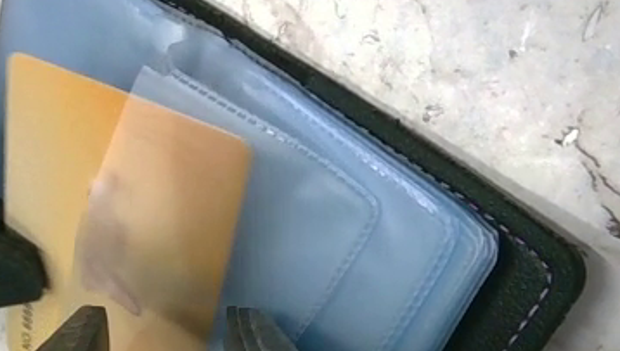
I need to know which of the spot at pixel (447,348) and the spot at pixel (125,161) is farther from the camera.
The spot at pixel (125,161)
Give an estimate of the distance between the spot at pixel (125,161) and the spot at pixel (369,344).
59mm
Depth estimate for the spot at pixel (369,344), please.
128mm
